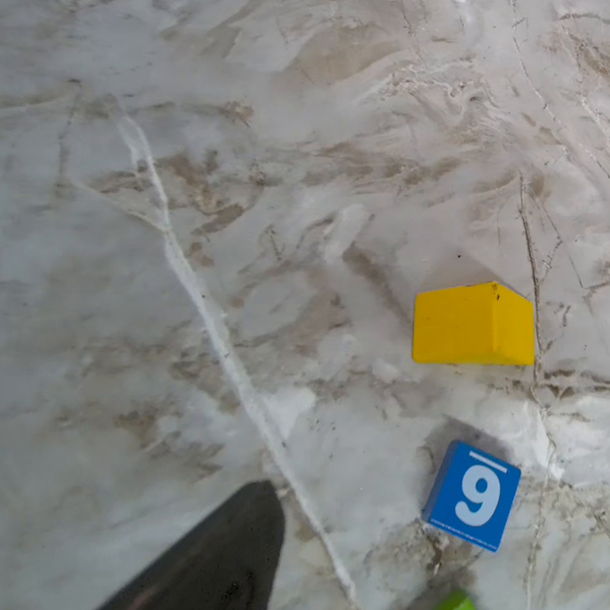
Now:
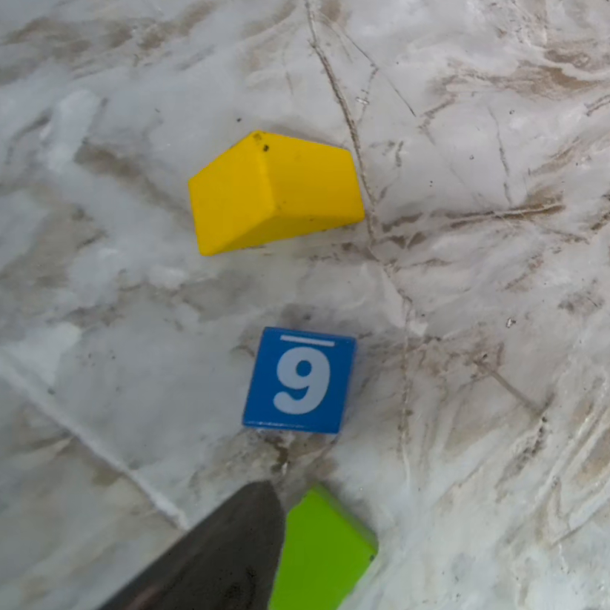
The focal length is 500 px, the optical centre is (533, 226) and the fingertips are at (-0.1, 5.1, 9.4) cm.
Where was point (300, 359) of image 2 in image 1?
[480, 476]
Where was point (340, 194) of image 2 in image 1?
[524, 341]
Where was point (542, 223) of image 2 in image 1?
out of view
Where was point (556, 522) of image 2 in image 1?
out of view
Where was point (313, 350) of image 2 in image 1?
[490, 472]
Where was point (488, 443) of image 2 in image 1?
[594, 596]
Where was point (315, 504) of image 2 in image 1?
out of view
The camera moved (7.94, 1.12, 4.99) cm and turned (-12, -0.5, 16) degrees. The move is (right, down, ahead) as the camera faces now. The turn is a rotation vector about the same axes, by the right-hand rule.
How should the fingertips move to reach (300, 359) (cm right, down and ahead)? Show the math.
Same point in image 1: (480, 476)
Lens distortion: small
Corrected for the turn = (480, 476) rotated by (12, 0.5, -16) degrees = (540, 361)
Disparity in x = 540 - 300 = 240 px
Pixels from centre = 540 - 533 = 7 px
Depth = (focal length * move right - pixels from centre * move ahead) / disparity = (500 * 7.94 - 7 * 4.99) / 240 = (3970 - 34.93) / 240 = 3935.07 / 240 = 16.4 cm
Right of the camera ~ -7.6 cm
Down from the camera ~ 4.1 cm
Offset = (right, down, depth) - fingertips = (-7.6, 4.1, 16.4) - (-0.1, 5.1, 9.4) = (-7.5, -1.0, 7.0) cm
Between the fingers? no
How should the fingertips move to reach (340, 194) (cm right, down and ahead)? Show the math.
Same point in image 1: (524, 341)
Lens distortion: small
Corrected for the turn = (524, 341) rotated by (12, 0.5, -16) degrees = (545, 233)
Disparity in x = 545 - 340 = 205 px
Pixels from centre = 545 - 533 = 12 px
Depth = (focal length * move right - pixels from centre * move ahead) / disparity = (500 * 7.94 - 12 * 4.99) / 205 = (3970 - 59.88) / 205 = 3910.12 / 205 = 19.1 cm
Right of the camera = (x - centre x) * depth / focal length = (340 - 533) * 19.1 / 500 = -7.4 cm
Down from the camera = (y - centre y) * depth / focal length = (194 - 226) * 19.1 / 500 = -1.2 cm
Offset = (right, down, depth) - fingertips = (-7.4, -1.2, 19.1) - (-0.1, 5.1, 9.4) = (-7.3, -6.3, 9.7) cm
Between the fingers? no
